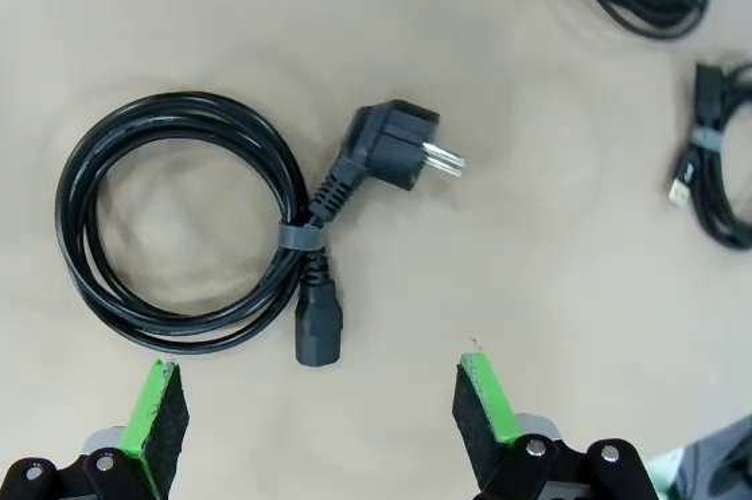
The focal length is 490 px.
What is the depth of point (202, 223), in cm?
23.6
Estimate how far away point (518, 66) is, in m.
0.222
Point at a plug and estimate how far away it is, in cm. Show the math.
Pixel: (389, 145)
Opposite edges: (360, 109), (386, 182)
Apparent size = √((386 - 360)² + (182 - 109)²) = 77 px
Real size ≈ 3.3 cm
Depth = focal length × real size / apparent size = 490 × 3.3 / 77 = 21.0 cm
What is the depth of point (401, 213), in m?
0.239
